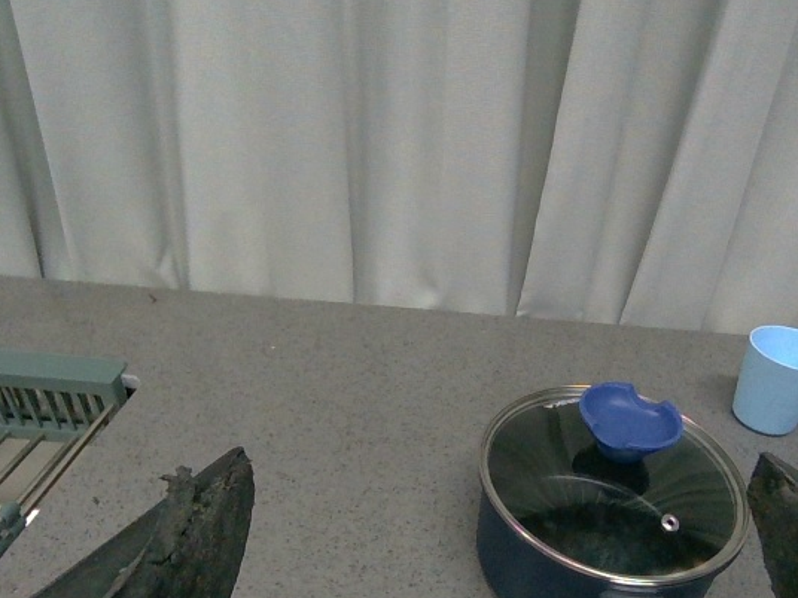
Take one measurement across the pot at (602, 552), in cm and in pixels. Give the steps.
Actual size ≈ 14.3 cm
Edges: (479, 520), (726, 568)
Apparent size = sqrt((726 - 479)^2 + (568 - 520)^2) = 252 px
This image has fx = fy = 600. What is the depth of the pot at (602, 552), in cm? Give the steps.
Distance from the camera = focal length * actual size / apparent size = 600 * 14.3 / 252 = 34.0 cm
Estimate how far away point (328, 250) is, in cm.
68.6
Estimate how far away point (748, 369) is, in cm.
55.1
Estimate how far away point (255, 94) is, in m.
0.596
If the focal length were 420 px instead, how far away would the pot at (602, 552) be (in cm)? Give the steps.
Distance from the camera = focal length * actual size / apparent size = 420 * 14.3 / 252 = 23.8 cm
